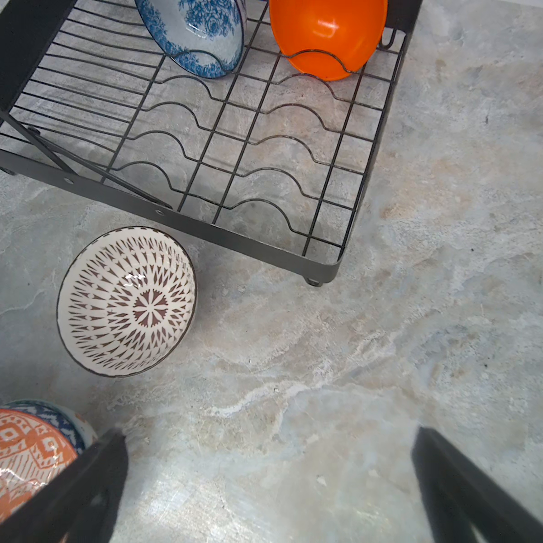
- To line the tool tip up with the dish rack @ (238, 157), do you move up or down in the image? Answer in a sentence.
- Shift up.
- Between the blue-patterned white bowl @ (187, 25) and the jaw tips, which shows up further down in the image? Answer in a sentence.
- The jaw tips are further down in the image.
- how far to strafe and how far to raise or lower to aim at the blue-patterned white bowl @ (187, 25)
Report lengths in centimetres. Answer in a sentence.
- I'd say 8.8 cm to the left and 16.4 cm up.
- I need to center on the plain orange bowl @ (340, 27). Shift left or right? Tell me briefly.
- right
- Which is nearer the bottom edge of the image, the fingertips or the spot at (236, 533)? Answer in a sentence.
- The spot at (236, 533) is closer to the bottom edge than the fingertips.
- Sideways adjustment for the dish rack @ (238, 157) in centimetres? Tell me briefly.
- Looks like 3.2 cm to the left.
